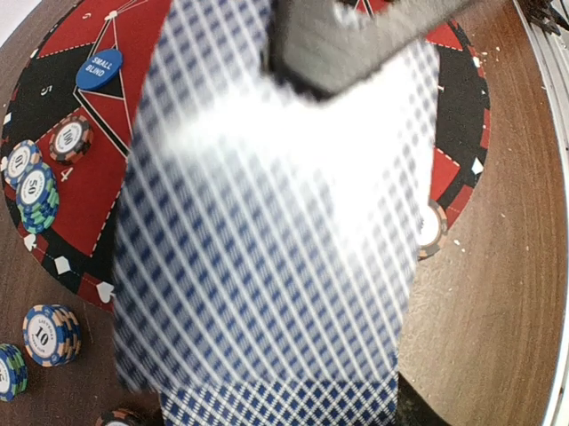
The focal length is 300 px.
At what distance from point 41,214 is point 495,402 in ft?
1.131

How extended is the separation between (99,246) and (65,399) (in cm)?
11.3

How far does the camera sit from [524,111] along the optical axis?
21.7 cm

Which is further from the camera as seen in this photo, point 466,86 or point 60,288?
point 466,86

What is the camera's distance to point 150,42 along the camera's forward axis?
0.706 ft

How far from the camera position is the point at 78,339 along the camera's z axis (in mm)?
148

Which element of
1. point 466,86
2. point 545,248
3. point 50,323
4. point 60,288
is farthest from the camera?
point 466,86

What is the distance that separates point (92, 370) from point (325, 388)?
168 millimetres

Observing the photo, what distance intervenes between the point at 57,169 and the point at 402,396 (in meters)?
0.253

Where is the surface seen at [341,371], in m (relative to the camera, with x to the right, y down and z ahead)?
(0.012, 0.036, 0.066)

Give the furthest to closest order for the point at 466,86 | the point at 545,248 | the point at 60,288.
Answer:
1. the point at 466,86
2. the point at 545,248
3. the point at 60,288

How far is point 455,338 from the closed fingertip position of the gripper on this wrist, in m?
0.125

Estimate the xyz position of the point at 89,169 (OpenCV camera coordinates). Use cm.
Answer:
(-14.6, -3.8, 18.0)

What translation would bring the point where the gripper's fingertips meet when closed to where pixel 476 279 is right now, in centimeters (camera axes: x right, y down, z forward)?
(12.2, -1.5, 7.9)

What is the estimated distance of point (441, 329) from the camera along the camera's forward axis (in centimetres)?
16.3

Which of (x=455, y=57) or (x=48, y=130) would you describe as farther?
(x=455, y=57)

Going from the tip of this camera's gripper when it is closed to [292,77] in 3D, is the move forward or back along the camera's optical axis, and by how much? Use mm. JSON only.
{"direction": "back", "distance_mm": 43}

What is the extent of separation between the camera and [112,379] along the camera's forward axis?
146mm

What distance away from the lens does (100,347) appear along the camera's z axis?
0.151 metres

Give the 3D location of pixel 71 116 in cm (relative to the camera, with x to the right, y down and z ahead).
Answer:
(-18.4, -8.8, 19.2)

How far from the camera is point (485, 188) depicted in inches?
7.50

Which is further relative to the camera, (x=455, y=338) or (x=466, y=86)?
(x=466, y=86)

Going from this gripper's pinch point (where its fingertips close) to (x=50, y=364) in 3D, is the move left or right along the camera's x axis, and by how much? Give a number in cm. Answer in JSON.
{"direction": "left", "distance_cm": 15.2}

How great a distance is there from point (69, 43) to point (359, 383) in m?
0.377

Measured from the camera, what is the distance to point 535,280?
173 millimetres

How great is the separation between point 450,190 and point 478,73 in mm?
142

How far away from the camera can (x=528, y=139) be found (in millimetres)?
207
